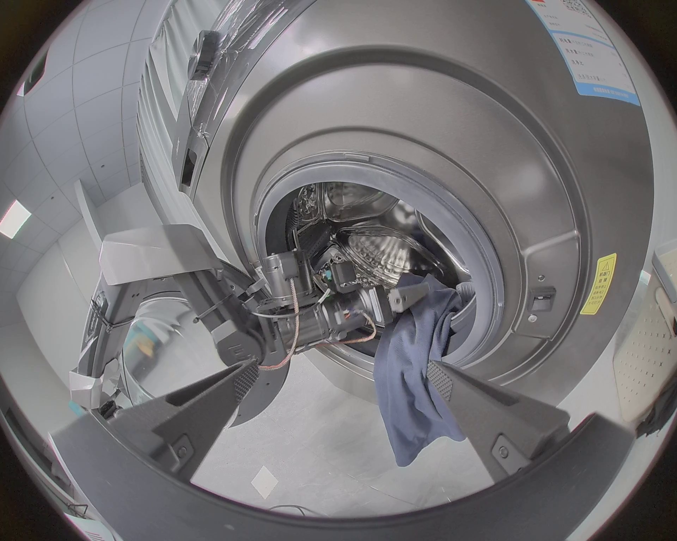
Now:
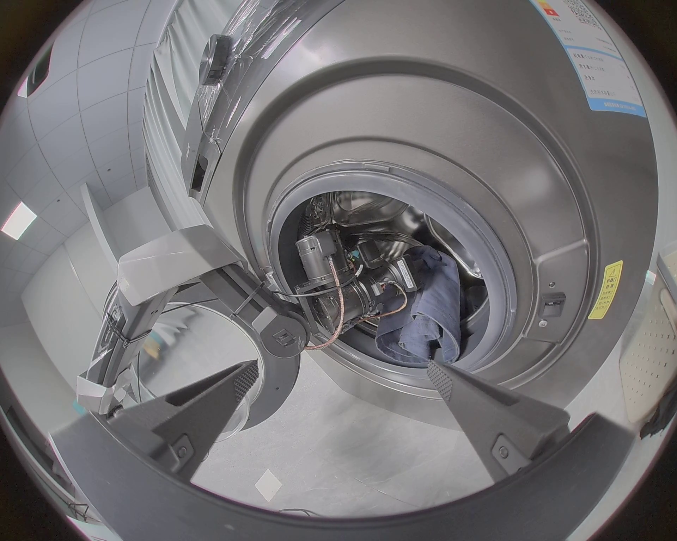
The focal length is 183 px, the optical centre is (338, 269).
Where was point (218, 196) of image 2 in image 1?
[207, 190]
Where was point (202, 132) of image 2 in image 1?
[191, 126]
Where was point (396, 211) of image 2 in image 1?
[387, 206]
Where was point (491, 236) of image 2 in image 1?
[475, 226]
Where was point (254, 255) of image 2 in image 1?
[243, 250]
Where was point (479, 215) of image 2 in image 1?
[462, 204]
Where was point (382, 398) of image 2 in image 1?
[374, 394]
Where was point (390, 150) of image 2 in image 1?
[371, 140]
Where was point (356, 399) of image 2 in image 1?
[348, 395]
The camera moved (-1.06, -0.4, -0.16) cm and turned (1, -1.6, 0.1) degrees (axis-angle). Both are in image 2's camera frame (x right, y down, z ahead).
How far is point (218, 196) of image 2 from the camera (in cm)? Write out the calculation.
Same point in image 1: (207, 190)
Lens distortion: too large to triangulate
Depth by eye ≈ 25.3 cm
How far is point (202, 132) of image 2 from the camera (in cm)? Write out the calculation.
Same point in image 1: (191, 126)
Lens distortion: too large to triangulate
Depth by eye ≈ 16.6 cm
